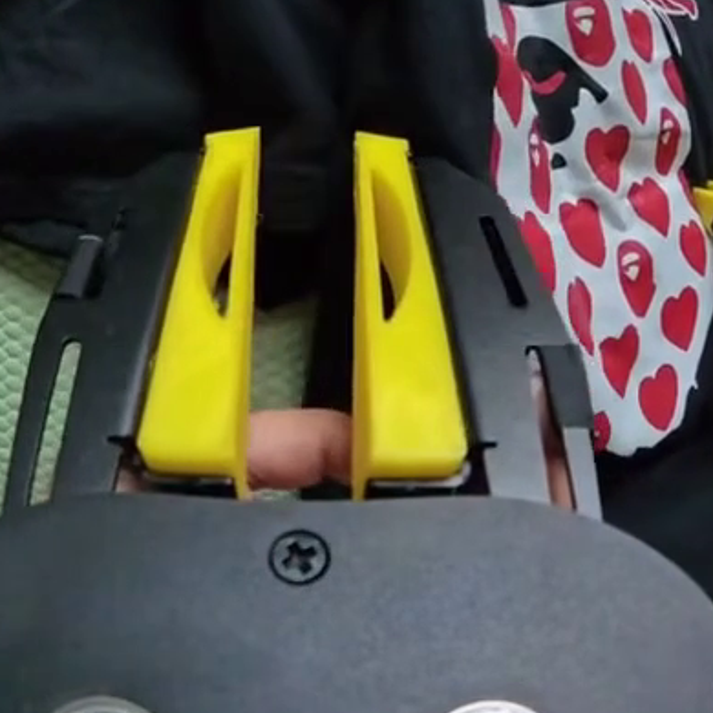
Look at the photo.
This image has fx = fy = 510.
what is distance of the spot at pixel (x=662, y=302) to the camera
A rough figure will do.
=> It's roughly 11 in from the lens.
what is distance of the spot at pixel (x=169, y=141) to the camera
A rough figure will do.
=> It's roughly 7 in from the lens.
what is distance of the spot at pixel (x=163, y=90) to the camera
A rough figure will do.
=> It's roughly 6 in from the lens.
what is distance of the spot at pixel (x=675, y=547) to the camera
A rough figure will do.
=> It's roughly 12 in from the lens.
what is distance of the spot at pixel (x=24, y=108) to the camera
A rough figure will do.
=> It's roughly 6 in from the lens.
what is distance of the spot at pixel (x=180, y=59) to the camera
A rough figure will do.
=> It's roughly 6 in from the lens.
